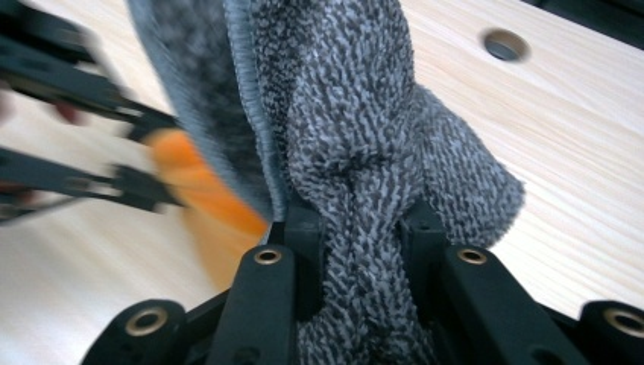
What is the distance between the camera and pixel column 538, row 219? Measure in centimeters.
Roughly 25.8 cm.

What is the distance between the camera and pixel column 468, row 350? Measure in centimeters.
Roughly 6.2 cm.

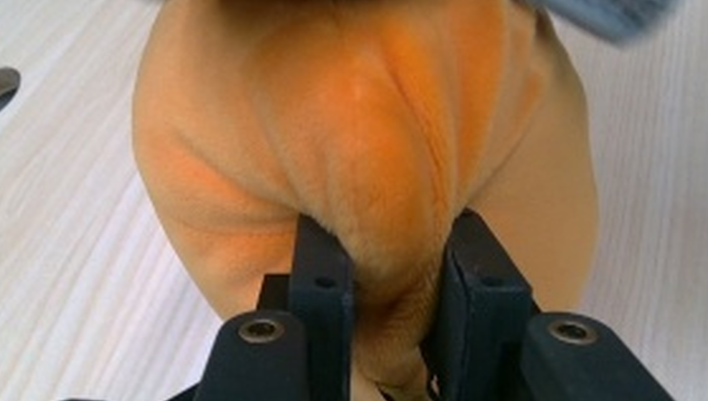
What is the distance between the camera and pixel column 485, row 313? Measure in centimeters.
Roughly 7.6 cm.

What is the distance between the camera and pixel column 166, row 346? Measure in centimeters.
Roughly 21.5 cm.

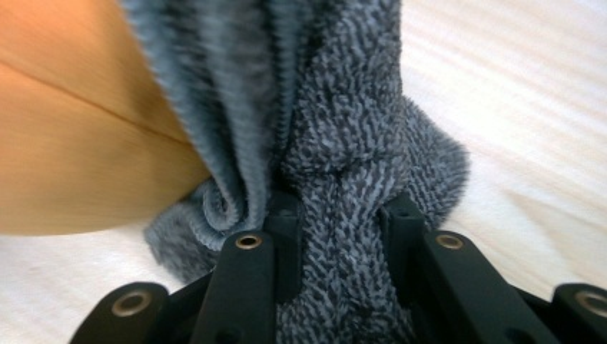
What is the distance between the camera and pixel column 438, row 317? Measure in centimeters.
Roughly 6.2 cm.

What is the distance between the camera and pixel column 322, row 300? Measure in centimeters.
Roughly 7.3 cm.

